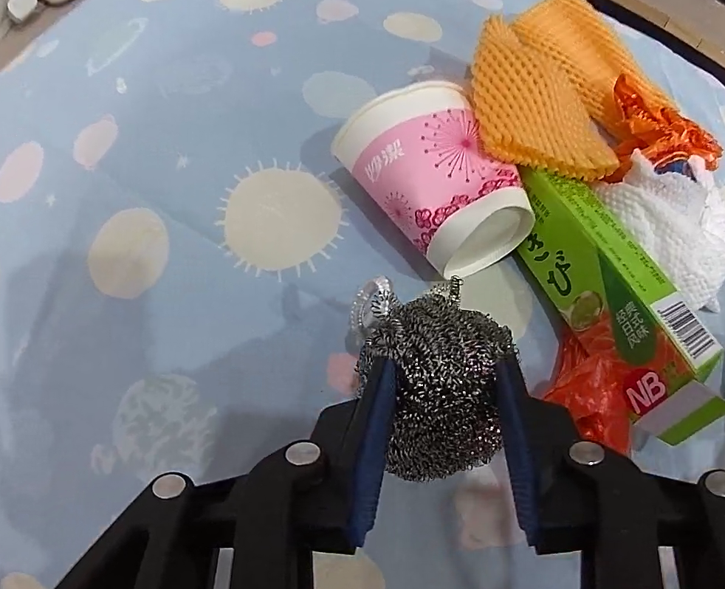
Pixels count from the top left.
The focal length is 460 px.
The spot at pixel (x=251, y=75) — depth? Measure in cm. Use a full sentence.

The z-distance from the camera to the spot at pixel (x=251, y=75) is 27.2 centimeters.

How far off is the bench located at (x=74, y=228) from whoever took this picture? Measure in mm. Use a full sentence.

From the lens, the bench located at (x=74, y=228) is about 217 millimeters away.

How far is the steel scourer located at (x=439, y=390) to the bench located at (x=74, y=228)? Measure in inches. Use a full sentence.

The distance separating the steel scourer located at (x=439, y=390) and the bench located at (x=74, y=228) is roughly 8.5 inches.

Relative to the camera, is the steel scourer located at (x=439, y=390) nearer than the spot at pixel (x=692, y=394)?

yes

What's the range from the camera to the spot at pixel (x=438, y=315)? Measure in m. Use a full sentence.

The range from the camera to the spot at pixel (x=438, y=315) is 0.137 meters.

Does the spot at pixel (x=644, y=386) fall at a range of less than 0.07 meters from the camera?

no

